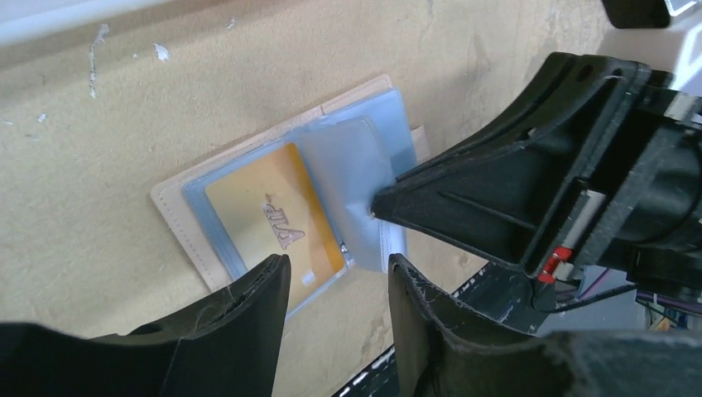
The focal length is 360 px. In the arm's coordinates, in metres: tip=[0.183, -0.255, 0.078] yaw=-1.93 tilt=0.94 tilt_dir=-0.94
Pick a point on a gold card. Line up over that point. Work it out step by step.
Gold card: pixel (264, 200)
Spot straight below the gripper: (269, 237)
Error right in the image ~ -0.004 m
Error up in the image ~ 0.021 m
Image right, in the arm's axes = (cos(yaw), sin(yaw)) = (cos(-1.93), sin(-1.93)) = (-0.352, -0.936)
Image up, in the arm's axes = (-sin(yaw), cos(yaw)) = (0.936, -0.352)
Move = error right * image right + error up * image up = -0.004 * (-0.352, -0.936) + 0.021 * (0.936, -0.352) = (0.021, -0.004) m
Target = tip + move = (0.183, -0.255) + (0.021, -0.004) = (0.204, -0.259) m
Length of the move = sqrt(0.021**2 + (-0.004)**2) = 0.021 m
Lined up before moving (within 0.02 m)? 0.021 >= 0.02, so no
